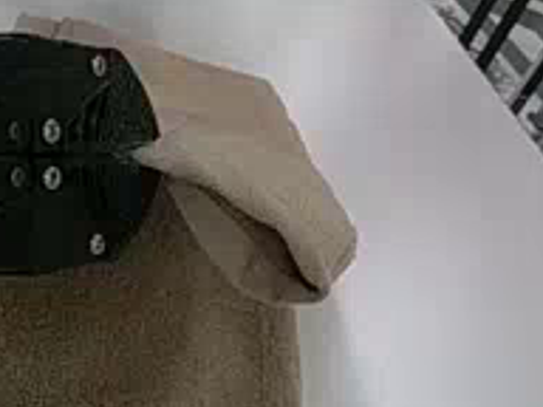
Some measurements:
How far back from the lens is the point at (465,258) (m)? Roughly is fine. 0.42 m
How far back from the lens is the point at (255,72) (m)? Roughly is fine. 0.52 m
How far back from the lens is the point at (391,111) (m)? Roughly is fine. 0.56 m
